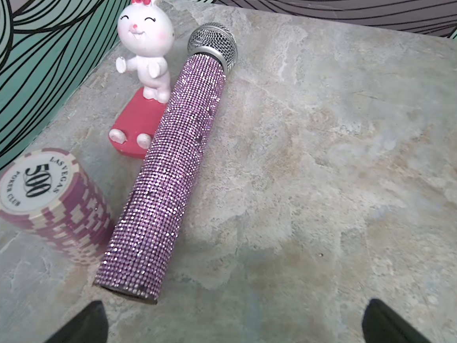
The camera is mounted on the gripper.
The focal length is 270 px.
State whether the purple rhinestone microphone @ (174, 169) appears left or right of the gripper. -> Left.
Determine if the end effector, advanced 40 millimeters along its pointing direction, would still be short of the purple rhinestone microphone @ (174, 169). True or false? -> True.
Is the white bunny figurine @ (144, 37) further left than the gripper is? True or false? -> True.
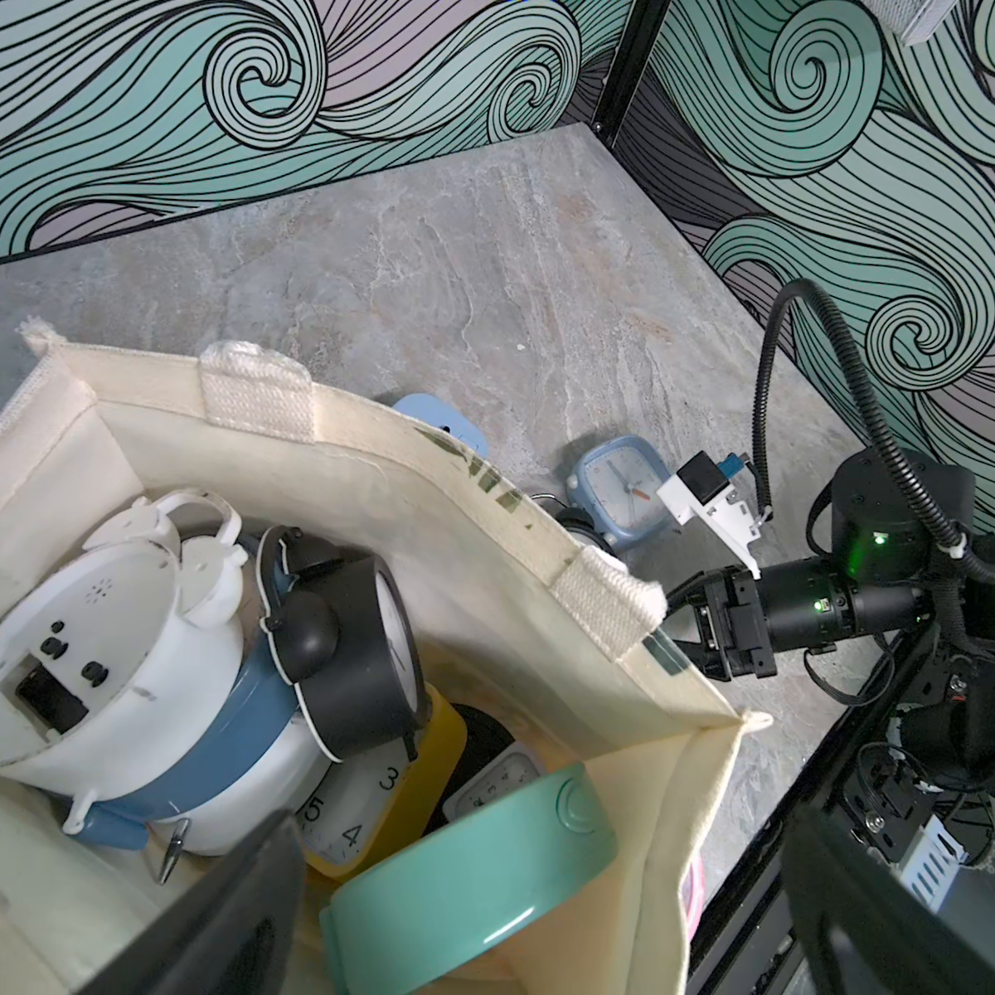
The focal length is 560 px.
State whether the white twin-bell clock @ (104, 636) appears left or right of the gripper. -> Left.
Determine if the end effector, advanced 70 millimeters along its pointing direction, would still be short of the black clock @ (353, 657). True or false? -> True.
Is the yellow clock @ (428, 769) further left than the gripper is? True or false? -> True.
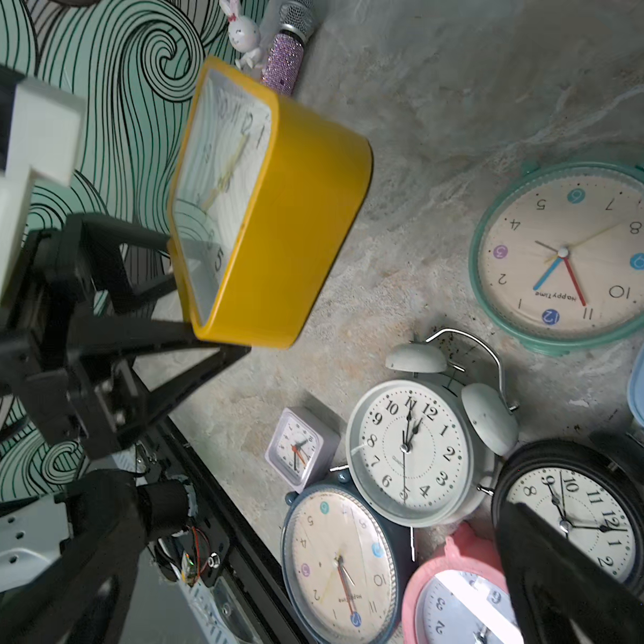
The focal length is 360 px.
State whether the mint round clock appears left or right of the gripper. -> Right.
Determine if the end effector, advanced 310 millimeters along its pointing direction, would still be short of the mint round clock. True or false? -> False.
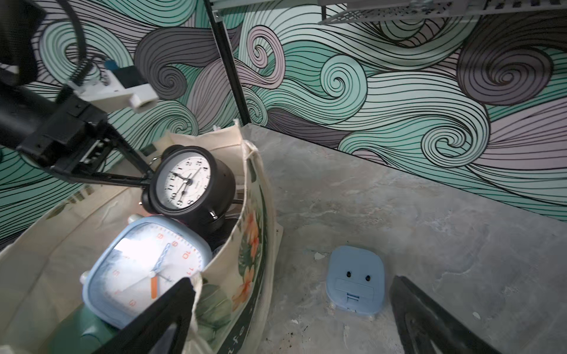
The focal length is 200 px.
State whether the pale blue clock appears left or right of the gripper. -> Right.
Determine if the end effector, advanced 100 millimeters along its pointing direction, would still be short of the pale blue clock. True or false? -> True.
